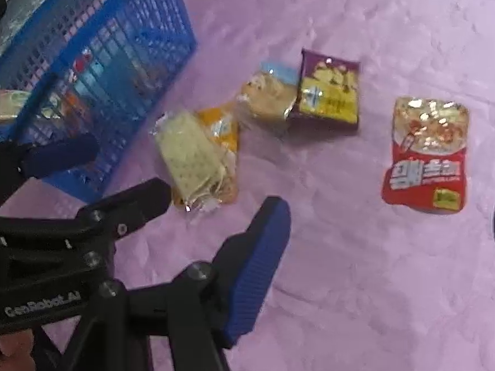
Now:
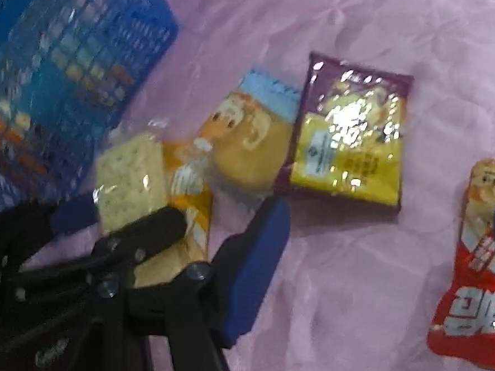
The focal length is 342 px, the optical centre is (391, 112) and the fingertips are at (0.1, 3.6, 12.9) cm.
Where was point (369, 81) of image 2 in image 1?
[336, 63]
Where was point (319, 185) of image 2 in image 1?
[314, 113]
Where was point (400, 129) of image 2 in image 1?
[355, 87]
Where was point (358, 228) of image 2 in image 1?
[336, 139]
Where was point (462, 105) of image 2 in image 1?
[390, 75]
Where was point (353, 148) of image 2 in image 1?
[331, 94]
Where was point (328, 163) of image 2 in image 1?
[318, 102]
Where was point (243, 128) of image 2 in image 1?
[267, 89]
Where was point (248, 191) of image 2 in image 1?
[270, 123]
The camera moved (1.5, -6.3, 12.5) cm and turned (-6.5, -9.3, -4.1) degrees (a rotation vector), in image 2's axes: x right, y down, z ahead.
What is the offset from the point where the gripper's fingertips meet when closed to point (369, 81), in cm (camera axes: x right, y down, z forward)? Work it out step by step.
Same point in image 1: (336, 63)
Lens distortion: small
Without the rotation = (336, 63) rotated by (6.5, 9.3, 4.1) degrees = (396, 21)
Shift in y = 21 - 81 = -60 px
Pixels from centre = 21 - 112 = -91 px
Depth = (focal length * move down - pixels from centre * move ahead) / shift = (342 * (-6.3) - (-91) * 12.5) / (-60) = (-2154.6 - (-1137.5)) / (-60) = -1017.1 / (-60) = 17.0 cm
Right of the camera = (x - centre x) * depth / focal length = (369 - 391) * 17.0 / 342 = -1.1 cm
Down from the camera = (y - centre y) * depth / focal length = (81 - 112) * 17.0 / 342 = -1.5 cm
Offset = (right, down, depth) - fingertips = (-1.1, -1.5, 17.0) - (0.1, 3.6, 12.9) = (-1.2, -5.1, 4.1) cm
Between the fingers? no
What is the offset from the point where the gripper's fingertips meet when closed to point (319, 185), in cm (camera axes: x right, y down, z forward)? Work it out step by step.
Same point in image 1: (314, 113)
Lens distortion: small
Without the rotation = (314, 113) rotated by (6.5, 9.3, 4.1) degrees = (372, 71)
Shift in y = 71 - 185 = -114 px
Pixels from centre = 71 - 112 = -41 px
Depth = (focal length * move down - pixels from centre * move ahead) / shift = (342 * (-6.3) - (-41) * 12.5) / (-114) = (-2154.6 - (-512.5)) / (-114) = -1642.1 / (-114) = 14.4 cm
Right of the camera = (x - centre x) * depth / focal length = (319 - 391) * 14.4 / 342 = -3.0 cm
Down from the camera = (y - centre y) * depth / focal length = (185 - 112) * 14.4 / 342 = 3.1 cm
Offset = (right, down, depth) - fingertips = (-3.0, 3.1, 14.4) - (0.1, 3.6, 12.9) = (-3.1, -0.5, 1.5) cm
Between the fingers? no
